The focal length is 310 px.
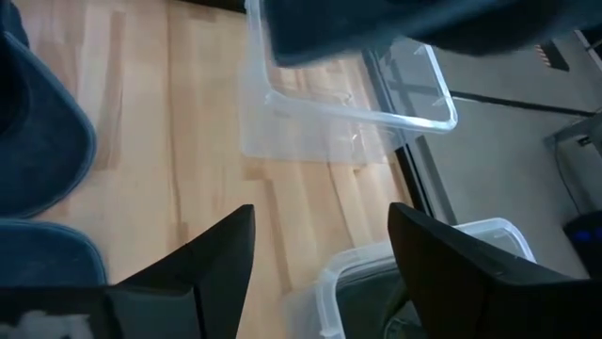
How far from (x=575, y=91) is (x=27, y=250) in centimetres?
406.9

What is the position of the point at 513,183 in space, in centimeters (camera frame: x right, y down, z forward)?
(141.8, 9.7, 200.1)

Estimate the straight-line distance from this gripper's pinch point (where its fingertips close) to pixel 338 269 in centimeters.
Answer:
13.3

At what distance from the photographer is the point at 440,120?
1.228ft

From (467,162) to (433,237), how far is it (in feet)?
6.826

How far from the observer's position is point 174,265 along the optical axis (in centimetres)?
6.2

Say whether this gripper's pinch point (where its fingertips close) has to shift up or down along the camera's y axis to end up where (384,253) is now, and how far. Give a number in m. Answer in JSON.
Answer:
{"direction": "down", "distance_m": 0.052}

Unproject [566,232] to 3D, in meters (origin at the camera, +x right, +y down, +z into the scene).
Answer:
(1.793, 0.426, 2.019)

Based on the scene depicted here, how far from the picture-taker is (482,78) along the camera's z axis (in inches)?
92.93

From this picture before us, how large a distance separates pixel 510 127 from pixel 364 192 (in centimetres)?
234.3

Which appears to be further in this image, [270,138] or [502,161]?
[502,161]

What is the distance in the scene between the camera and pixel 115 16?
41.0 centimetres

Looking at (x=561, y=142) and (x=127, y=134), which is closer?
(x=127, y=134)

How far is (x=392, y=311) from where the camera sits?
0.312 m

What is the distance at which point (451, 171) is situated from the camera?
5.925 feet

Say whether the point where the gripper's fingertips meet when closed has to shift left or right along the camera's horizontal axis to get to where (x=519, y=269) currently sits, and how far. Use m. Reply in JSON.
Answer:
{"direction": "right", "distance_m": 0.035}

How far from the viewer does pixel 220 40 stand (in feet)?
1.529

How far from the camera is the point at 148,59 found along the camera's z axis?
40.4 centimetres

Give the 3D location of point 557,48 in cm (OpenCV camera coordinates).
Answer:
(274.4, -127.2, 320.3)

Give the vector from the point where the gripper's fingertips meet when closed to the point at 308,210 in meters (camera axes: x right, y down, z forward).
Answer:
(0.003, 0.037, 0.299)

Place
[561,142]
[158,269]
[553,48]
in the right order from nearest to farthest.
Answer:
[158,269]
[561,142]
[553,48]

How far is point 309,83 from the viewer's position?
494 millimetres

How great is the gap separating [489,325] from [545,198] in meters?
2.615

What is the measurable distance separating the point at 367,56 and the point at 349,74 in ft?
0.207

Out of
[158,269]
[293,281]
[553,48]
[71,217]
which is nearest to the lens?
[158,269]

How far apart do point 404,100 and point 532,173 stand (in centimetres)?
226.1

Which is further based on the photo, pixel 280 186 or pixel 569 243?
pixel 569 243
